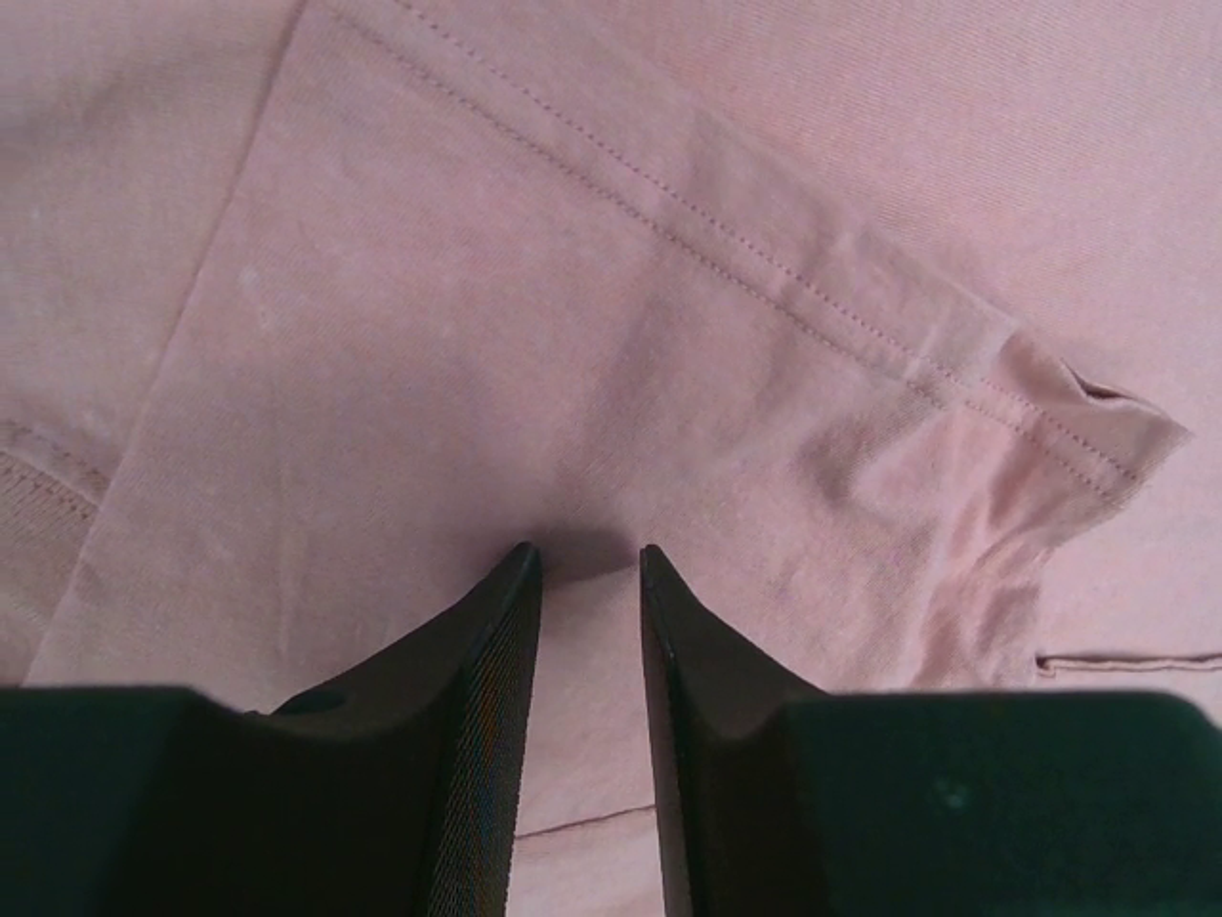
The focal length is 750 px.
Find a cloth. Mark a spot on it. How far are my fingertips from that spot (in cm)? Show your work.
Where the fingertips would meet: pixel (583, 562), depth: about 14.9 cm
Cloth: pixel (520, 291), depth: about 13.0 cm
Forward = object depth - fingertip depth = 13.0 - 14.9 = -1.9 cm
Right of the fingertips: about -1.0 cm
Down from the fingertips: about -4.9 cm
Distance = sqrt(forward^2 + right^2 + down^2) = sqrt((-1.9)^2 + (-1.0)^2 + (-4.9)^2) = 5.3 cm
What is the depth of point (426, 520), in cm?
14.2
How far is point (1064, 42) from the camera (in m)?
0.140
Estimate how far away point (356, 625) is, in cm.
14.7
